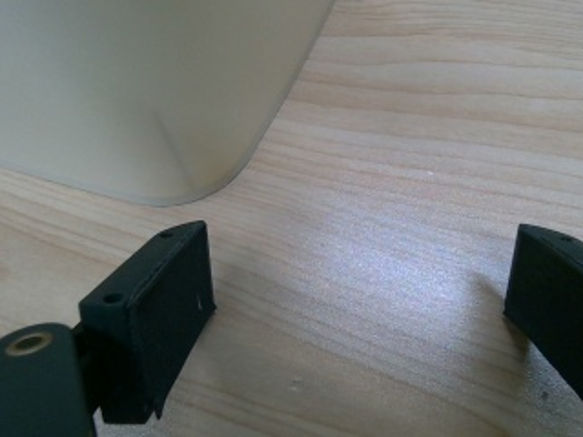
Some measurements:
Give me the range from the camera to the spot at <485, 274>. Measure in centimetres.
10 centimetres
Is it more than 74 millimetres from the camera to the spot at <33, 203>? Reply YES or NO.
YES
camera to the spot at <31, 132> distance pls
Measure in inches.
4 inches
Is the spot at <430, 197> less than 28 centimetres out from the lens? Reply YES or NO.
YES
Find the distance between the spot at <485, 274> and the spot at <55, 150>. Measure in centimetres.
12 centimetres
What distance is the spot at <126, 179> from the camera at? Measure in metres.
0.11 metres
